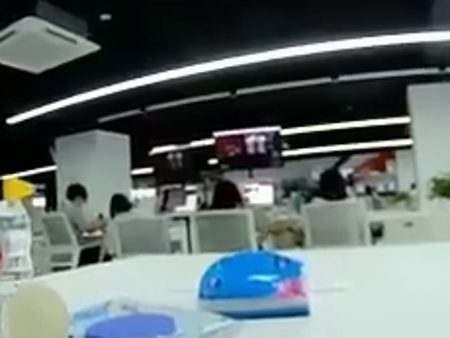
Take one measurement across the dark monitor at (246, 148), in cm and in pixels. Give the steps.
Physical span ≈ 66.7 cm
Edge pixels: (215, 151), (281, 146)
Span in pixels = √((281 − 215)² + (151 − 146)²) = 66 px
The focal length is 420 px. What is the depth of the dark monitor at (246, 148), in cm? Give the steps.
Distance from the camera = focal length × physical span ÷ span in pixels = 420 × 66.7 ÷ 66 = 424.5 cm
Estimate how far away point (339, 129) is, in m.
5.026
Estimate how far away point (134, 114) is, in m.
5.215
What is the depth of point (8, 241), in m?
0.423
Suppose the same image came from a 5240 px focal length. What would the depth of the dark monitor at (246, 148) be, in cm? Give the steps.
Distance from the camera = focal length × physical span ÷ span in pixels = 5240 × 66.7 ÷ 66 = 5295.6 cm
